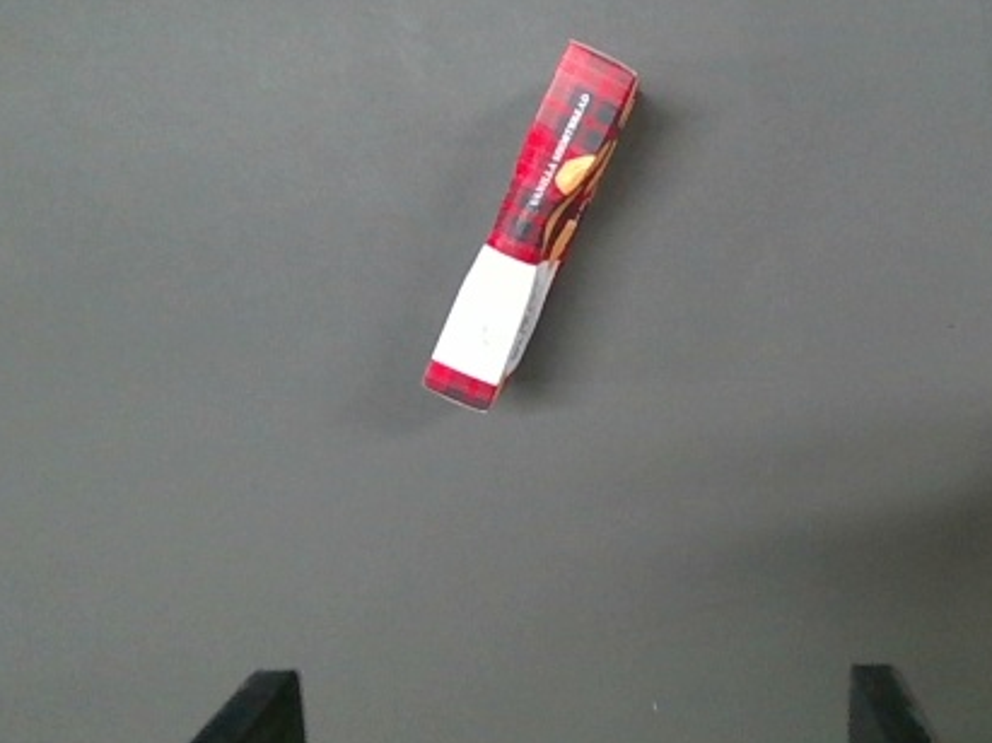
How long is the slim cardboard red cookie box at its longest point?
22.0cm.
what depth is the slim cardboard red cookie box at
54.3cm.
